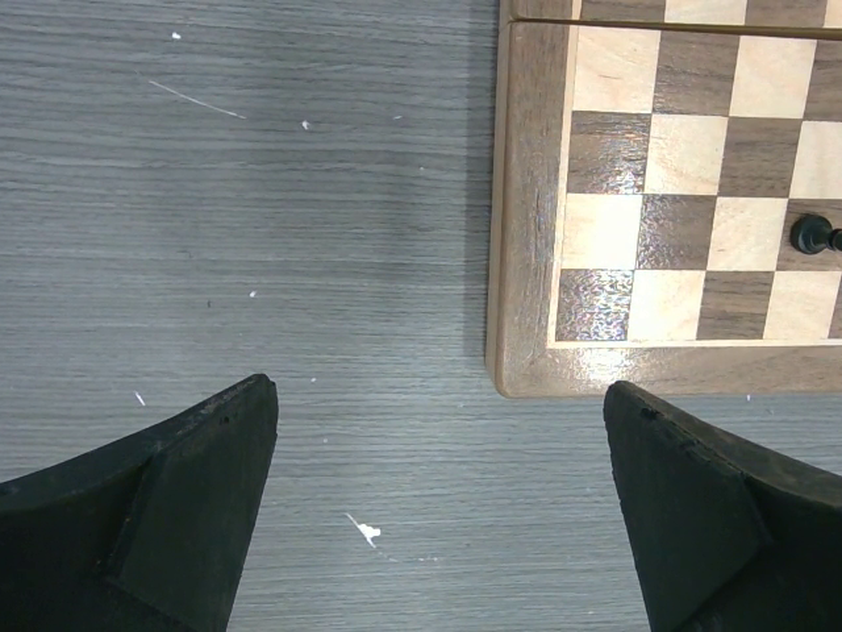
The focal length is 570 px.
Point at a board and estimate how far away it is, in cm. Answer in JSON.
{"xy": [687, 137], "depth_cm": 21.5}
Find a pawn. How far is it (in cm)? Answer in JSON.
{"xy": [815, 237], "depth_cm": 22.7}
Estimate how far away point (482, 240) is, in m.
0.244
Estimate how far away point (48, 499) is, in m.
0.068
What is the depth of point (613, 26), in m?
0.202
